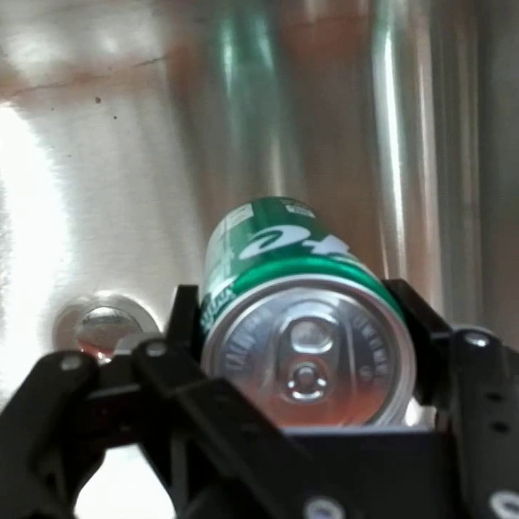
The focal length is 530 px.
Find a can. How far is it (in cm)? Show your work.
Location: (307, 341)
Edges: (201, 313), (399, 310)
Apparent size = √((399 − 201)² + (313 − 310)²) = 198 px
Real size ≈ 5.2 cm
Depth = focal length × real size ÷ apparent size = 530 × 5.2 ÷ 198 = 13.9 cm
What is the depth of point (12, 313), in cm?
30.8
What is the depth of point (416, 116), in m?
0.24
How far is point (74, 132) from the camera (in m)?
0.27
